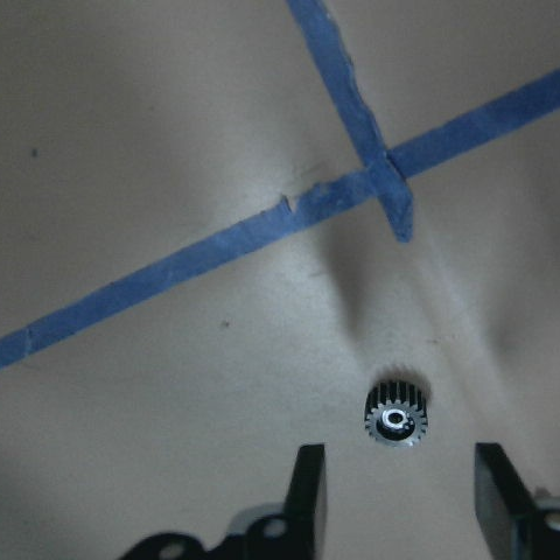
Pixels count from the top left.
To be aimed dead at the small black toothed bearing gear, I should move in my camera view up.
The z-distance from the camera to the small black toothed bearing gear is 18 cm.
